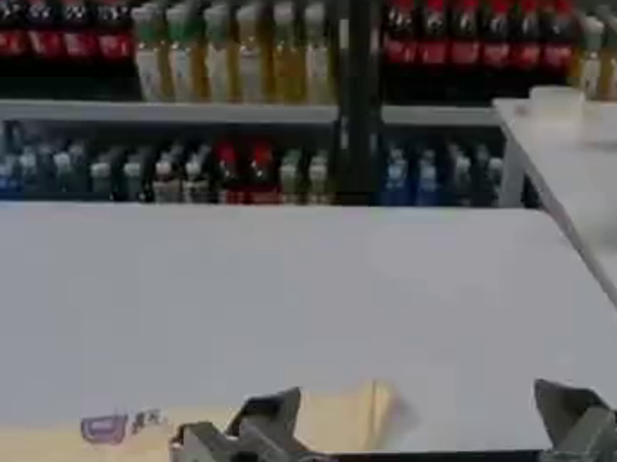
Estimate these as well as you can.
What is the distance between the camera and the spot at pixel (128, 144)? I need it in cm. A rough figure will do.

That's 163 cm.

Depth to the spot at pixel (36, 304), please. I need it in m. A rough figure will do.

0.50 m, roughly.

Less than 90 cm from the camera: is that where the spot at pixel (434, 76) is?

No.

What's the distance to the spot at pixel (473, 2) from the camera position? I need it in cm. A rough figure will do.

About 130 cm.

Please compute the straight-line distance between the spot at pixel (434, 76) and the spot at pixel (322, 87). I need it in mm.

Roughly 253 mm.

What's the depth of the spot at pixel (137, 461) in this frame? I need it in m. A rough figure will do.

About 0.34 m.

